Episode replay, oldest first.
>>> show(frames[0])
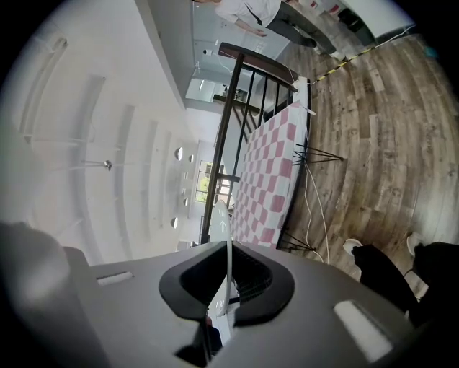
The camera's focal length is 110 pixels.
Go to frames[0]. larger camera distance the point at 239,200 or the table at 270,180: point at 239,200
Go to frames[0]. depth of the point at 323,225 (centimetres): 78.5
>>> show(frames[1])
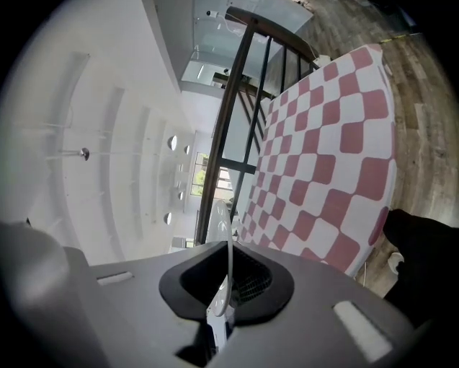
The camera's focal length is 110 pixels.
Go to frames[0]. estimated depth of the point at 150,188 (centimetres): 416.3
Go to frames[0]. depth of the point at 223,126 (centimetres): 101.7
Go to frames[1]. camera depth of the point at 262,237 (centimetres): 47.1
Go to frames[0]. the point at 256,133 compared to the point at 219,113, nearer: point at 256,133
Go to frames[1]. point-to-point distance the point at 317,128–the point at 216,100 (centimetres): 353.9
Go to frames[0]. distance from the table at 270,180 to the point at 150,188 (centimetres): 513.8
